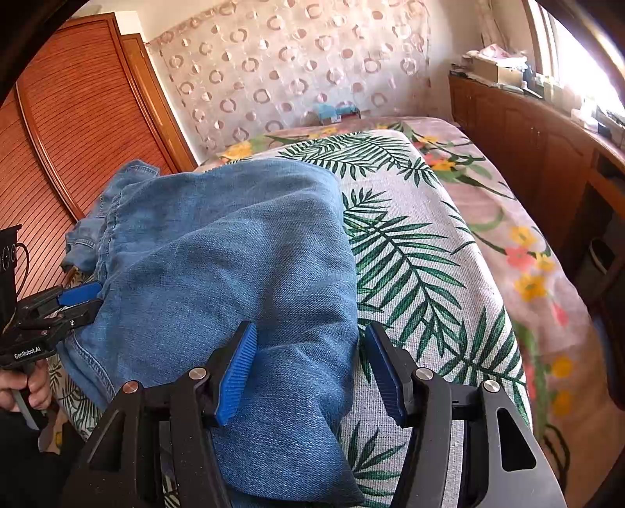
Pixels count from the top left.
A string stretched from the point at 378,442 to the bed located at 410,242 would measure 0.17 m.
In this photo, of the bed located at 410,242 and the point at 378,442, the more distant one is the bed located at 410,242.
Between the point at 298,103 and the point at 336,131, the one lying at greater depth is the point at 298,103.
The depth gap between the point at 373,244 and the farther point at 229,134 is 1.63 m.
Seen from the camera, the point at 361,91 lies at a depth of 1.47 m.
